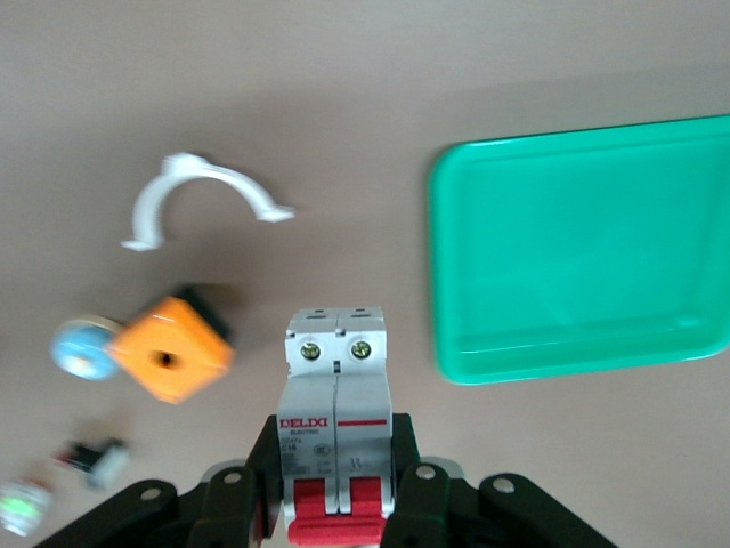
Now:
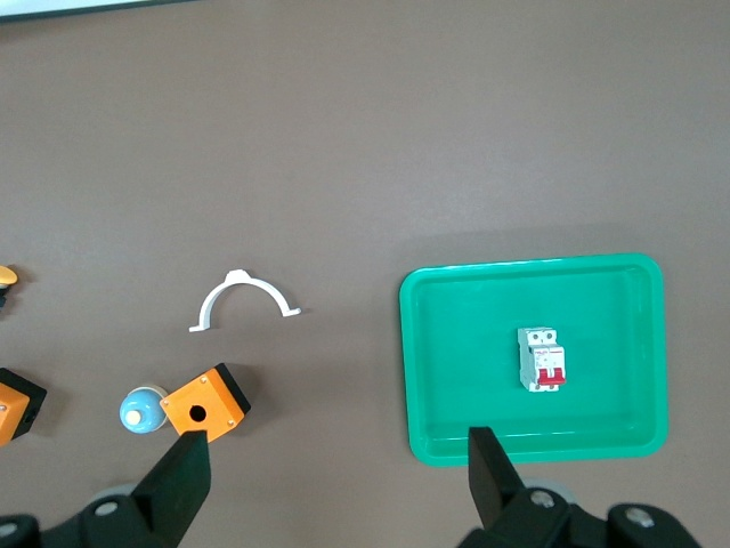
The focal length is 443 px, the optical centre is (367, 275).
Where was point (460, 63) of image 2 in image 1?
out of view
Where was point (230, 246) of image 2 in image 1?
[164, 113]
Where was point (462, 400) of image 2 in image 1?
[502, 307]
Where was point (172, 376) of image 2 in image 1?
[117, 302]
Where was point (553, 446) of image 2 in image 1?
[604, 354]
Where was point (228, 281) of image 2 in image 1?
[174, 174]
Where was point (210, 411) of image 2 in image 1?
[185, 357]
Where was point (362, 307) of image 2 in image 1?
[374, 199]
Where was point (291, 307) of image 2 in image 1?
[271, 205]
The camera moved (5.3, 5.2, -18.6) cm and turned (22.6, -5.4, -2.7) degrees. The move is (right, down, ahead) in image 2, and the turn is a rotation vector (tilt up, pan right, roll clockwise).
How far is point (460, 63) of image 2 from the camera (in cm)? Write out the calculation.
In image 1: out of view, so can't triangulate
Estimated depth ≈ 57.2 cm
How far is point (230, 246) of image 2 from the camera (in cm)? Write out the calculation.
In image 1: (164, 113)
Lens distortion: small
With the camera's turn undone = (164, 113) rotated by (-22.6, 5.4, 2.7) degrees = (227, 289)
Parallax in y = 289 - 246 = 43 px
Pixels from centre = 289 - 275 = 14 px
Depth = (focal length * move down - pixels from centre * move ahead) / parallax = (443 * 5.2 - 14 * (-18.6)) / 43 = (2303.6 - (-260.4)) / 43 = 2564 / 43 = 59.6 cm
